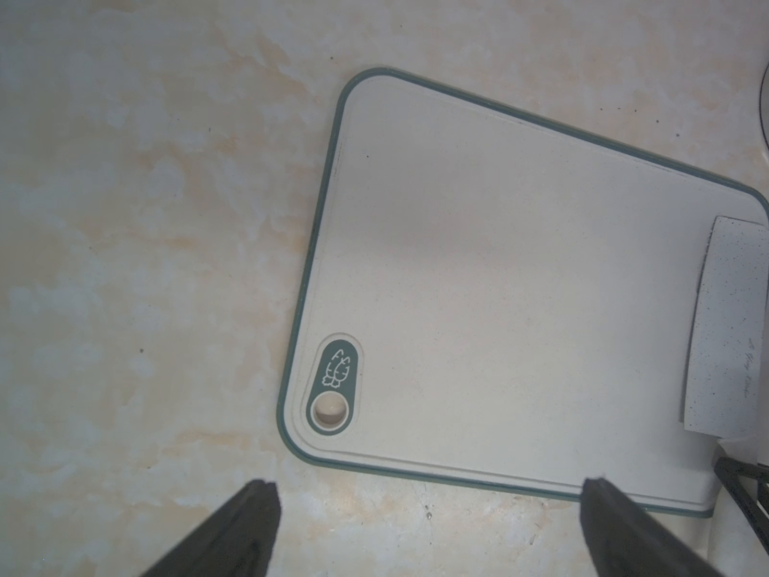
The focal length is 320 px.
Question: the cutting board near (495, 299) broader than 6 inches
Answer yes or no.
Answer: Yes

